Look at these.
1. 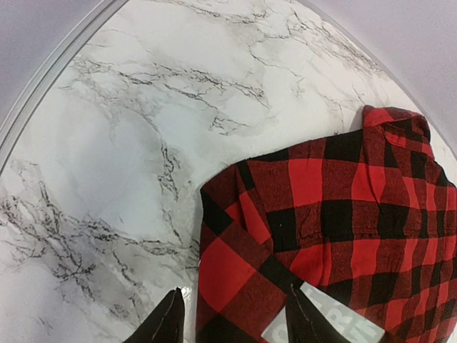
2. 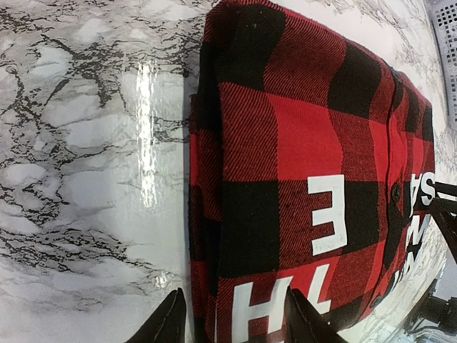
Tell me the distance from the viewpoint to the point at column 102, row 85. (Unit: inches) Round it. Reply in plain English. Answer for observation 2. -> 4 in, roughly.
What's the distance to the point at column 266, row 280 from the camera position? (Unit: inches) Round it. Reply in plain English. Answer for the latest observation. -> It's 4 in away.
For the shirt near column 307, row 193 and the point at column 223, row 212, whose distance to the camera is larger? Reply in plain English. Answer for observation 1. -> The shirt near column 307, row 193 is deeper.
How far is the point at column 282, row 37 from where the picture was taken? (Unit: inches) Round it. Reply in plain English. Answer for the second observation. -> It's roughly 3 in from the lens.
